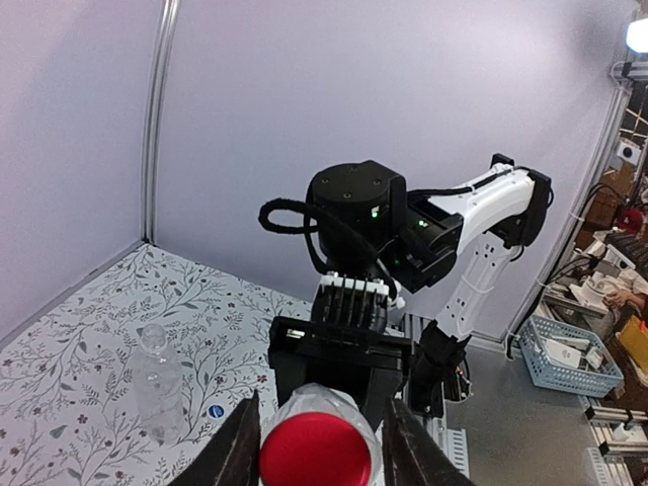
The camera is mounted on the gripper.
Prompt: Depth estimate for point x=510, y=285, please. Round it.
Response: about 29 in

Prompt: Point x=371, y=372 to point x=188, y=139, how far? Round it.
Response: about 29 in

Prompt: Which object, point x=188, y=139 or point x=371, y=372, has more distance to the camera?
Response: point x=188, y=139

Prompt: How far away does point x=311, y=472 sit from the point where this was shot? Round it.
Response: about 3 in

Prompt: Compute the depth of point x=115, y=226 in camera coordinates. Round it.
Response: about 30 in

Prompt: I need to know which is nearer the camera, point x=46, y=430 or point x=612, y=292.
Response: point x=46, y=430

